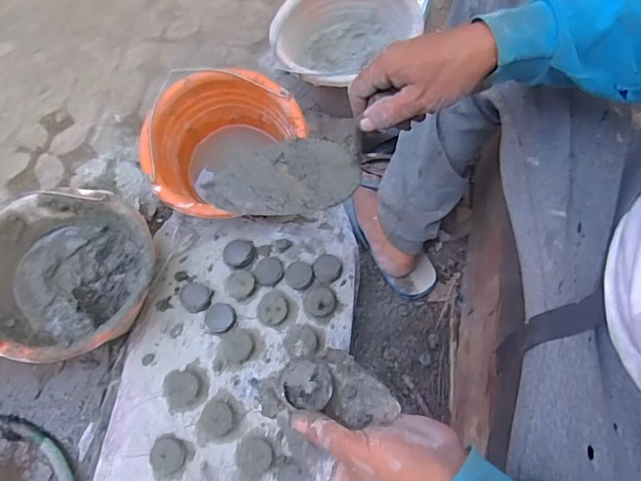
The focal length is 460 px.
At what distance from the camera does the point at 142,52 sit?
100.7cm

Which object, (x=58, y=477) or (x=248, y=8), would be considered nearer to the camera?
(x=58, y=477)

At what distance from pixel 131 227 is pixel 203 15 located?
589 mm

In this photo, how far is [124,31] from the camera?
1.05 m

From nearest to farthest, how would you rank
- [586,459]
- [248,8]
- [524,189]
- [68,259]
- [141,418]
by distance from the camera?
[586,459] < [524,189] < [141,418] < [68,259] < [248,8]

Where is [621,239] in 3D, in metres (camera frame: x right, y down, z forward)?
(0.269, -0.001, 0.393)

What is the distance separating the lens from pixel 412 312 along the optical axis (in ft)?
2.52

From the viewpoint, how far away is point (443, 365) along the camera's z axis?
0.73m

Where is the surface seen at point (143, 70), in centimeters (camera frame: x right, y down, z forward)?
(-36.3, -35.2, 98.6)

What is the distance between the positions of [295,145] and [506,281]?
0.37 meters

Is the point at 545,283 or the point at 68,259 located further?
the point at 68,259

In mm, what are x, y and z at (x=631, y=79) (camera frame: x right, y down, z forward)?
(267, -138, 376)

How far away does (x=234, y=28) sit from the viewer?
40.06 inches

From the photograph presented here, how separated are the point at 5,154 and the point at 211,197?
0.71m

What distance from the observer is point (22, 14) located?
1.08 m

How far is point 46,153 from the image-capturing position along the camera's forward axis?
3.053 feet

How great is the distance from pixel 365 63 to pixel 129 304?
636 millimetres

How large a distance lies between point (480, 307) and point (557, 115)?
0.31 metres

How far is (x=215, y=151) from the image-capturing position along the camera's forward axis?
85.5 centimetres

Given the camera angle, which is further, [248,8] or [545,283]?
[248,8]

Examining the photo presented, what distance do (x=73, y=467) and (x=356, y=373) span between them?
0.56m

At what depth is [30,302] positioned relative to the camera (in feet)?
2.36

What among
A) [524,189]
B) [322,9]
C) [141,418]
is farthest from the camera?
[322,9]
